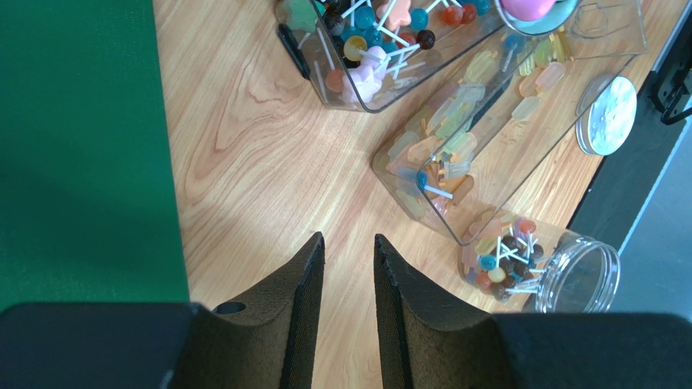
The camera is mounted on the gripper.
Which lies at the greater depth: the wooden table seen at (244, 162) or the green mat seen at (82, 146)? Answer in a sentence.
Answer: I'd go with the wooden table.
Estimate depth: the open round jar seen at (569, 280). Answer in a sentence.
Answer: That's 0.282 m.
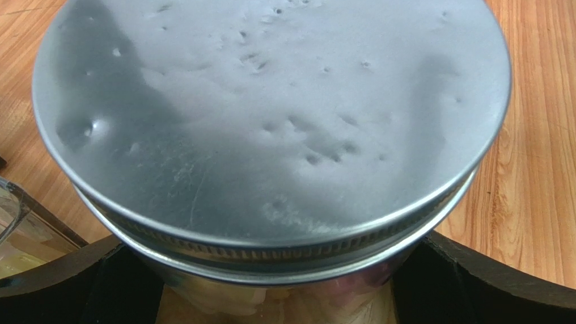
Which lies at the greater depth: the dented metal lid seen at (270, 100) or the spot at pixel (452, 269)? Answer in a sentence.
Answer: I'd go with the spot at pixel (452, 269).
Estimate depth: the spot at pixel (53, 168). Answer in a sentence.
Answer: That's 0.170 m.
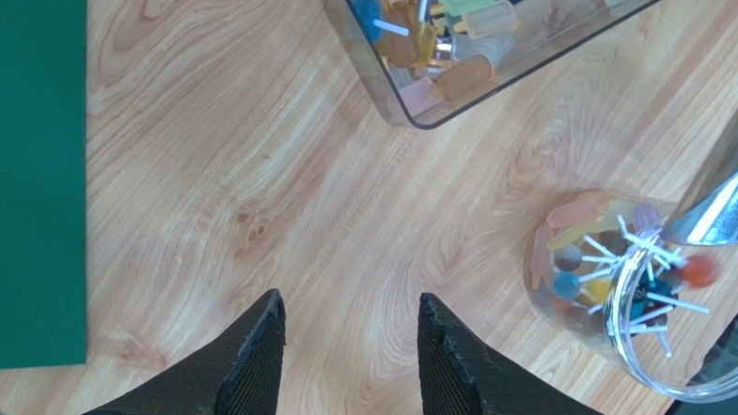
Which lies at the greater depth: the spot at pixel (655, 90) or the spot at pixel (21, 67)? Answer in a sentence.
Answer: I'd go with the spot at pixel (655, 90).
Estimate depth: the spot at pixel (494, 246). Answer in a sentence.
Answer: That's 0.346 m.
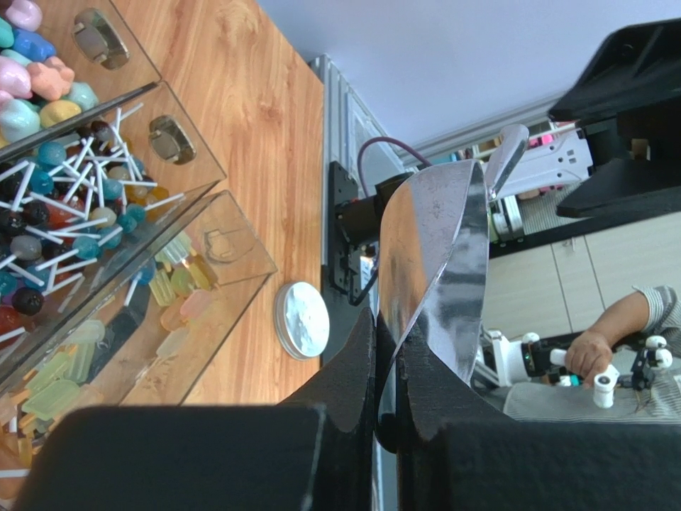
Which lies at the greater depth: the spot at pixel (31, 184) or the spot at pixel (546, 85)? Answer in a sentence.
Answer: I'd go with the spot at pixel (546, 85).
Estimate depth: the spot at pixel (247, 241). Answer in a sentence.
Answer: That's 0.382 m.
